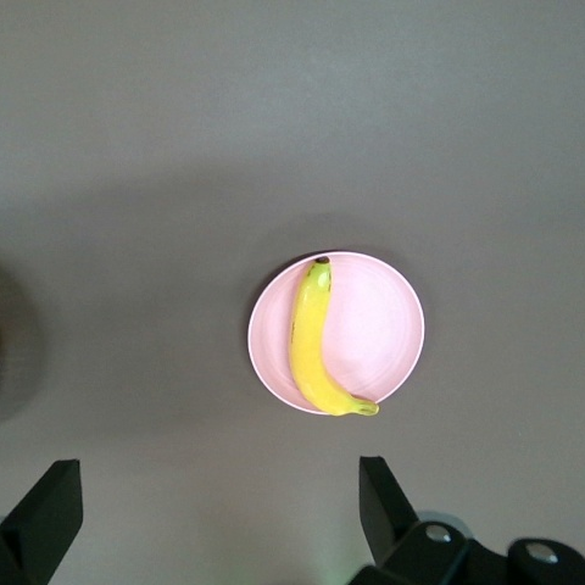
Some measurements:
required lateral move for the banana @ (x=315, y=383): Right.
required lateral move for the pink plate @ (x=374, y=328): Right.
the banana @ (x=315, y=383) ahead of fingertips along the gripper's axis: 14.1 in.
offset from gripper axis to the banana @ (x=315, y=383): 3.4 in right, 3.2 in down.
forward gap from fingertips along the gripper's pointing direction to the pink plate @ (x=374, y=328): 15.0 in.
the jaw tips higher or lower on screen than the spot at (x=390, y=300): Lower.
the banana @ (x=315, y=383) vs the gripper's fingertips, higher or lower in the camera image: Higher.
